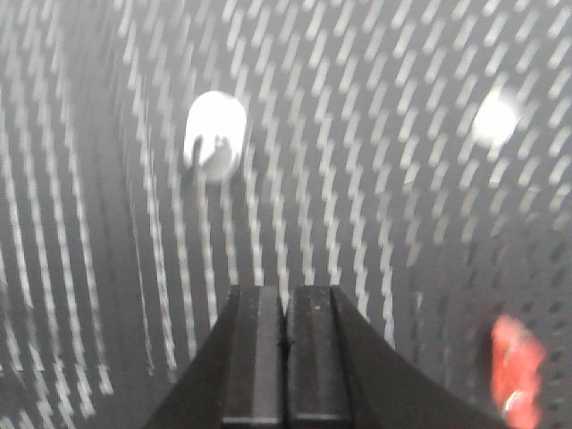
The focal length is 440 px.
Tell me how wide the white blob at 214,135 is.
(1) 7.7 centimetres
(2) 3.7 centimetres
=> (2)
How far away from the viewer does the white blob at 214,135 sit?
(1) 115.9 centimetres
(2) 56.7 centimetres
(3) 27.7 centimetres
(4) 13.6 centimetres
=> (3)
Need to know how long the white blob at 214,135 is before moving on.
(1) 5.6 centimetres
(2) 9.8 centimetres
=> (1)
